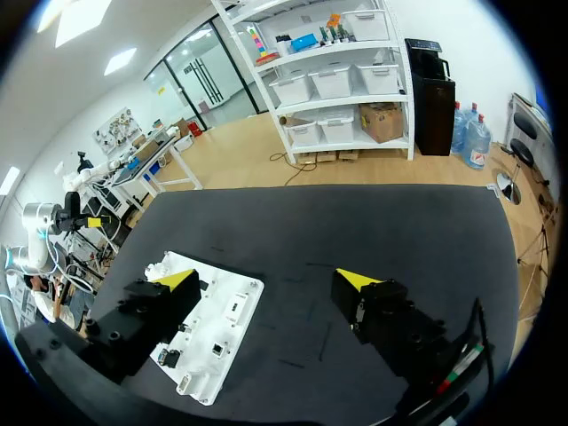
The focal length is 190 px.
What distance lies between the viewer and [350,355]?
16.8 cm

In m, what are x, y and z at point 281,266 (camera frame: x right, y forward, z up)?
(0.013, 0.302, -0.098)

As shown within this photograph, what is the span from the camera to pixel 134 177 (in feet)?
4.538

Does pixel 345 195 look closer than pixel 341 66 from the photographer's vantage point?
Yes

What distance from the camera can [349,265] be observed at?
0.839 ft

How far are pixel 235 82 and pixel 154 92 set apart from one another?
1.877 meters

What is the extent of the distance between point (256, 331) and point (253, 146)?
224.9cm

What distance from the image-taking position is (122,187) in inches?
66.50

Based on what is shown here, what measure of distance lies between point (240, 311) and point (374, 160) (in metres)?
1.521

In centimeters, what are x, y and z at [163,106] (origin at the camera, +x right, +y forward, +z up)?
(-236.8, 309.5, 217.1)

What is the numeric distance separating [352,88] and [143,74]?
400.2 cm

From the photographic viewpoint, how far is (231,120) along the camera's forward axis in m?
3.298

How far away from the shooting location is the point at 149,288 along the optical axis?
0.210 feet

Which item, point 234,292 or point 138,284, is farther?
point 234,292

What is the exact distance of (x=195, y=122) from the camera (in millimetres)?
3318

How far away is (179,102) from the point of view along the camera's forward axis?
3028 millimetres

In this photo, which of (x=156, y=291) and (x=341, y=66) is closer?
(x=156, y=291)
